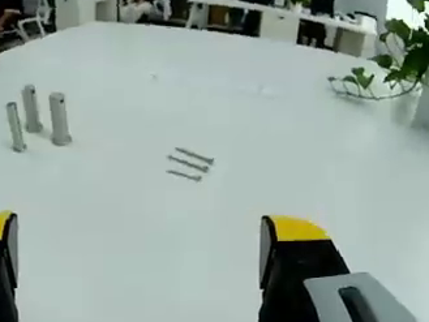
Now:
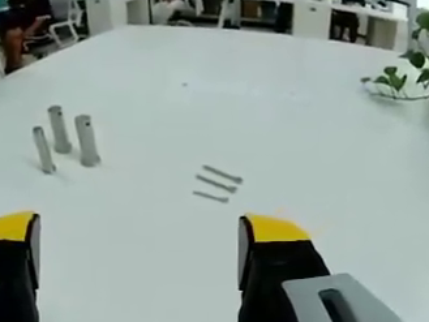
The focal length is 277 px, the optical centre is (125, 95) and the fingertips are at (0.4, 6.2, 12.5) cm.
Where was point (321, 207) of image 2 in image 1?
[293, 190]
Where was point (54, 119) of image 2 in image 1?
[26, 98]
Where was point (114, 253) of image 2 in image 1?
[89, 228]
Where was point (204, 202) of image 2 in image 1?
[177, 181]
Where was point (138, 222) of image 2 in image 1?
[113, 198]
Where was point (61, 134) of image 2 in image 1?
[33, 114]
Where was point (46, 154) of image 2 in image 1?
[17, 132]
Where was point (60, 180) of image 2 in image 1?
[31, 158]
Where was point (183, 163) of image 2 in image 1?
[154, 145]
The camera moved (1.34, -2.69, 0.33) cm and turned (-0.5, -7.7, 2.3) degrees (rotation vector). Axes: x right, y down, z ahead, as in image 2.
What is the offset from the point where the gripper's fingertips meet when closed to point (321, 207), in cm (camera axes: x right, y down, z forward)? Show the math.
Match in image 1: (293, 190)
Lens distortion: too large to triangulate
Depth ≈ 22.4 cm
Right of the camera ≈ 21.0 cm
Down from the camera ≈ 12.1 cm
From the fingertips = (right, down, depth) - fingertips = (21.0, 12.1, 22.4) - (0.4, 6.2, 12.5) = (20.6, 5.9, 9.9) cm
Between the fingers? no
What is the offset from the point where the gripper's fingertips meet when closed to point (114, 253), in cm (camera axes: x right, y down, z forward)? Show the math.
Match in image 1: (89, 228)
Lens distortion: too large to triangulate
Depth ≈ 22.0 cm
Right of the camera ≈ -1.1 cm
Down from the camera ≈ 14.2 cm
From the fingertips = (right, down, depth) - fingertips = (-1.1, 14.2, 22.0) - (0.4, 6.2, 12.5) = (-1.5, 8.0, 9.5) cm
Between the fingers? no
